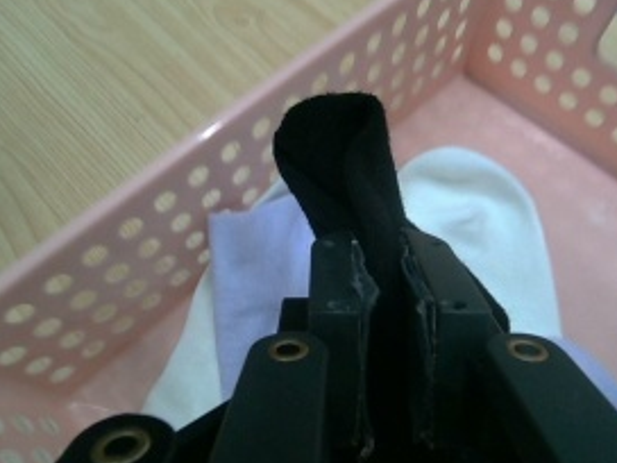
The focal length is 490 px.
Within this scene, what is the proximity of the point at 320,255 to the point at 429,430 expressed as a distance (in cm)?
3.7

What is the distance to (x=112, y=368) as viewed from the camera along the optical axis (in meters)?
0.22

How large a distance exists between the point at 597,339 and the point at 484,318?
0.17 meters

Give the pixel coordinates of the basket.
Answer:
[196,209]

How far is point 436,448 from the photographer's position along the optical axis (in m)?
0.08

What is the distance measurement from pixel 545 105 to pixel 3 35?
1.087 ft

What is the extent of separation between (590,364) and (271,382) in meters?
0.18

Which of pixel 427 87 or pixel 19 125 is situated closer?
pixel 427 87

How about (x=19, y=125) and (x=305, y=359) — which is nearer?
(x=305, y=359)

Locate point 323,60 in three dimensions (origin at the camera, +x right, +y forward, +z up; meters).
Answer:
(0.006, 0.187, 0.064)

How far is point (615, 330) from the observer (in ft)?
0.68

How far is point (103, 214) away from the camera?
0.532 ft

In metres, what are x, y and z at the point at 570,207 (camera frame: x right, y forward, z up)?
(0.127, 0.232, 0.012)

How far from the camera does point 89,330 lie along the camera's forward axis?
0.20m

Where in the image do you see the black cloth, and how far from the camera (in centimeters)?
[341,162], 10.9 centimeters

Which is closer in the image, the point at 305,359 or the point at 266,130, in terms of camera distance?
the point at 305,359

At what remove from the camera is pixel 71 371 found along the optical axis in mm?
204

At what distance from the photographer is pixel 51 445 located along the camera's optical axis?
0.19 meters

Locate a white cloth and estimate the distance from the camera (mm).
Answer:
(475, 230), 226 mm

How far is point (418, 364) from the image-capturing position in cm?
8.2
